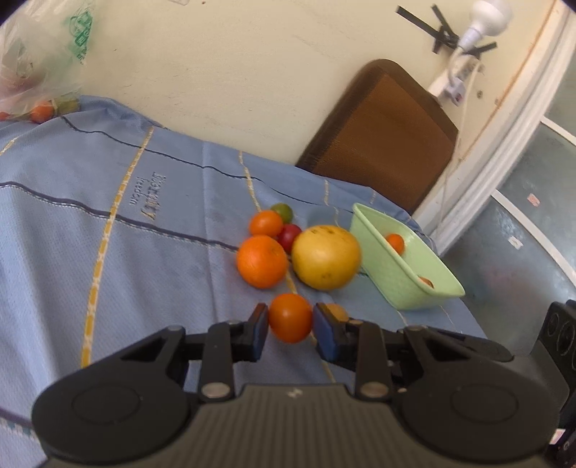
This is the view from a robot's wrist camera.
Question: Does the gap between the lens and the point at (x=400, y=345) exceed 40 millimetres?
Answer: yes

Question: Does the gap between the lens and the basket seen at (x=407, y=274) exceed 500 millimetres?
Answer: no

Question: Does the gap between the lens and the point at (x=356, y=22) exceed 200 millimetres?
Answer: yes

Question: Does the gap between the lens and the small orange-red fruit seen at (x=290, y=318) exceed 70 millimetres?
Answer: yes

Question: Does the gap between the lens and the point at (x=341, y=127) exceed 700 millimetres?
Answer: no

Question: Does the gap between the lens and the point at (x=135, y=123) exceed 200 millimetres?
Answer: yes

